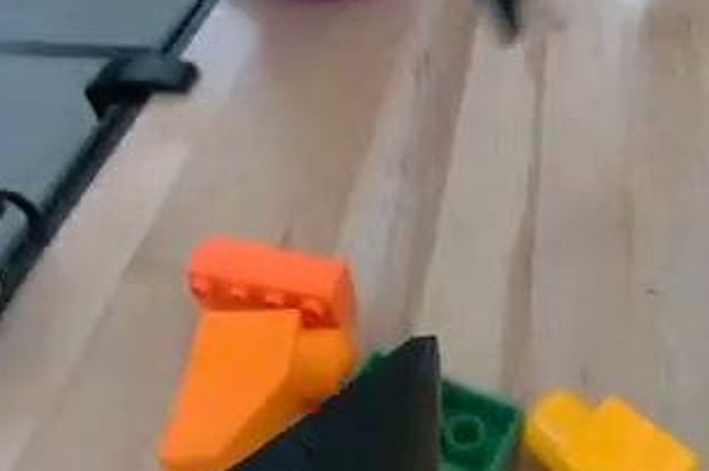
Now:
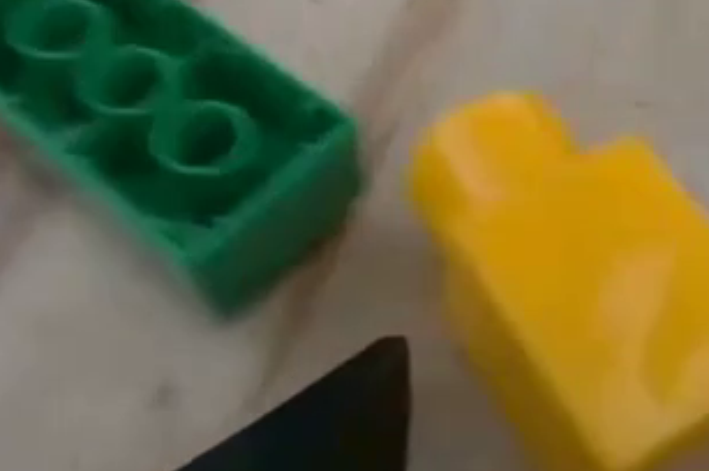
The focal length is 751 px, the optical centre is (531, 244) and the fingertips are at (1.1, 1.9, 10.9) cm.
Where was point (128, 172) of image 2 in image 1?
[444, 450]
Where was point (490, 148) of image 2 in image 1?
[558, 420]
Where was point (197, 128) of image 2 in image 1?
[459, 427]
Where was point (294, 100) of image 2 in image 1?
[495, 409]
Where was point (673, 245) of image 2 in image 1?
[639, 436]
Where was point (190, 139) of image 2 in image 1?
[456, 432]
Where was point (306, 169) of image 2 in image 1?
[508, 440]
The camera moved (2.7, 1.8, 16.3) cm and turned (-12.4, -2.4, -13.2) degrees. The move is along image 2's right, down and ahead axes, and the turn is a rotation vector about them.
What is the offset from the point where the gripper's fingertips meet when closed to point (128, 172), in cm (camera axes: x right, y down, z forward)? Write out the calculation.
In image 1: (444, 450)
Lens distortion: small
Corrected for the turn = (444, 450) rotated by (12.4, 2.4, 13.2) degrees = (453, 263)
Shift in x = 453 - 128 = 325 px
Pixels from centre = 453 - 531 = -78 px
Depth = (focal length * move right - pixels from centre * move ahead) / shift = (751 * 2.7 - (-78) * 16.3) / 325 = (2027.7 - (-1271.4)) / 325 = 3299.1 / 325 = 10.2 cm
Right of the camera = (x - centre x) * depth / focal length = (128 - 531) * 10.2 / 751 = -5.5 cm
Down from the camera = (y - centre y) * depth / focal length = (172 - 244) * 10.2 / 751 = -1.0 cm
From the fingertips = (right, down, depth) - fingertips = (-5.5, -1.0, 10.2) - (1.1, 1.9, 10.9) = (-6.6, -2.9, -0.7) cm
Between the fingers? no
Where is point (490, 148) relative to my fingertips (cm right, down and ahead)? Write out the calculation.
In image 1: (558, 420)
Lens distortion: small
Corrected for the turn = (558, 420) rotated by (12.4, 2.4, 13.2) degrees = (567, 261)
Shift in y = 261 - 148 = 113 px
Pixels from centre = 261 - 244 = 17 px
Depth = (focal length * move down - pixels from centre * move ahead) / shift = (751 * 1.8 - 17 * 16.3) / 113 = (1351.8 - 277.1) / 113 = 1074.7 / 113 = 9.5 cm
Right of the camera = (x - centre x) * depth / focal length = (490 - 531) * 9.5 / 751 = -0.5 cm
Down from the camera = (y - centre y) * depth / focal length = (148 - 244) * 9.5 / 751 = -1.2 cm
From the fingertips = (right, down, depth) - fingertips = (-0.5, -1.2, 9.5) - (1.1, 1.9, 10.9) = (-1.6, -3.1, -1.4) cm
Between the fingers? no
